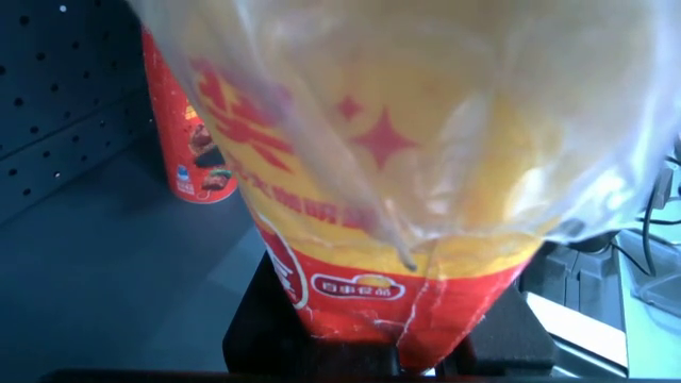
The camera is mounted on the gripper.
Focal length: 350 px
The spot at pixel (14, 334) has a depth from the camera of 22.5 centimetres.
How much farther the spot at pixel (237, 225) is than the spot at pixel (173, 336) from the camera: 7.4 centimetres.
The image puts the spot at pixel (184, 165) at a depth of 29.1 centimetres.
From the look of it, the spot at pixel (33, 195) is 27.7 centimetres from the camera.
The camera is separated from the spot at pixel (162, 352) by 24.4 centimetres.
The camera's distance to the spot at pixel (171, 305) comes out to 26.5 centimetres.
